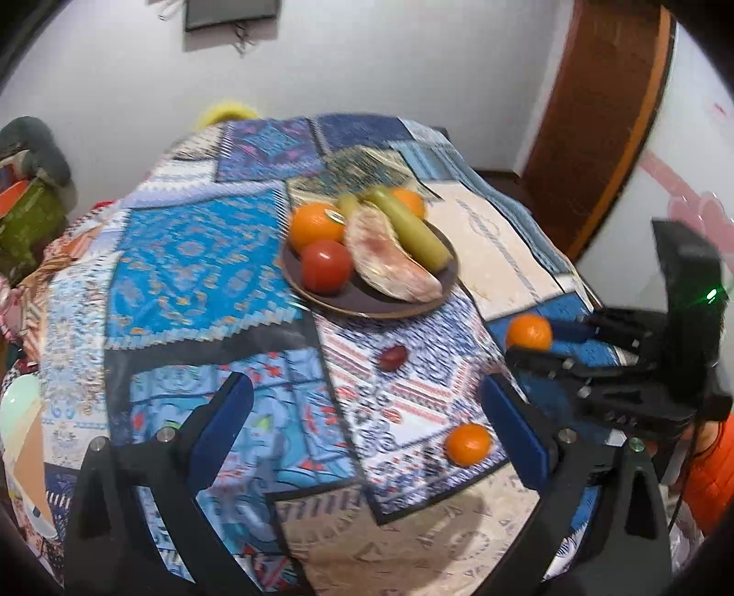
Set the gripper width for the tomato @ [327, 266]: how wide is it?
approximately 0.045 meters
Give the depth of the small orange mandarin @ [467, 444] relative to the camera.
approximately 0.168 meters
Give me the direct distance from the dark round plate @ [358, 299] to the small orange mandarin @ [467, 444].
approximately 0.161 meters
